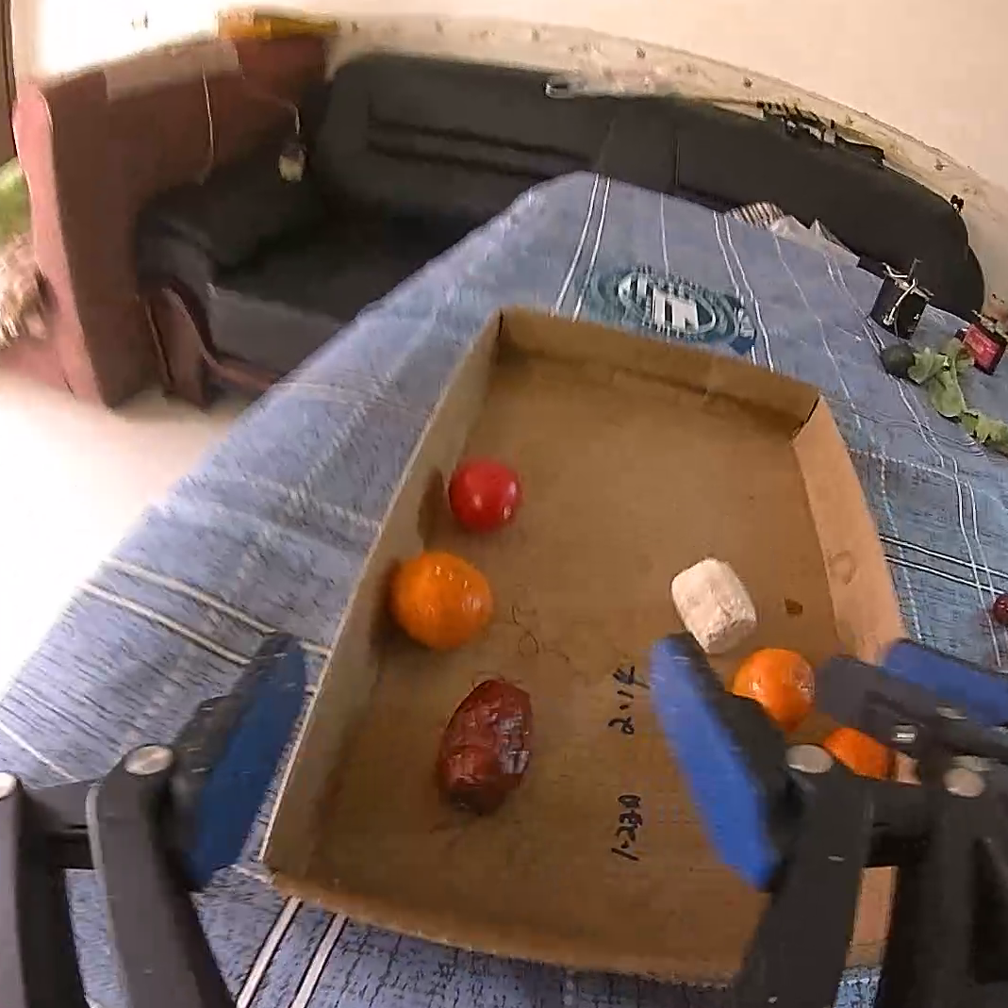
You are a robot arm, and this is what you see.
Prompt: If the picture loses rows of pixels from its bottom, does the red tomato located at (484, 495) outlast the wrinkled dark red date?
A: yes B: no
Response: A

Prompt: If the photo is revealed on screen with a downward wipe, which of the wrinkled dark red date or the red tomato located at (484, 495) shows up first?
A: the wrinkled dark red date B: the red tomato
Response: B

